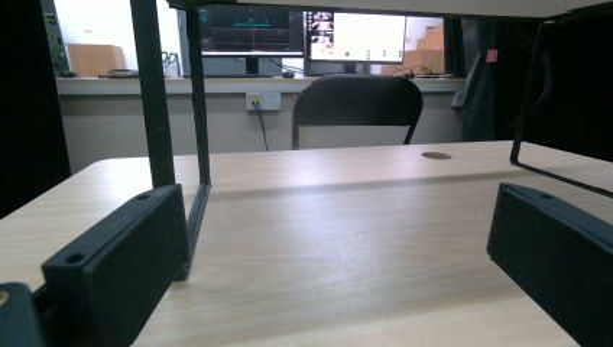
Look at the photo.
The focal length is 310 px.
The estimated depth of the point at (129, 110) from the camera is 1.42 meters.
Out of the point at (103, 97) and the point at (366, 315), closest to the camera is the point at (366, 315).
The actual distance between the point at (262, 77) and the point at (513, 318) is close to 1.57 meters.
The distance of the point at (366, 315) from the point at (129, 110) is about 1.52 meters.
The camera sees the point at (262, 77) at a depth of 1.62 meters.
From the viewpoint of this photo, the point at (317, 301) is 0.23 meters away.
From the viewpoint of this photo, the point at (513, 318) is 0.21 meters away.
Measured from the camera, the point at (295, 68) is 1.92 meters away.
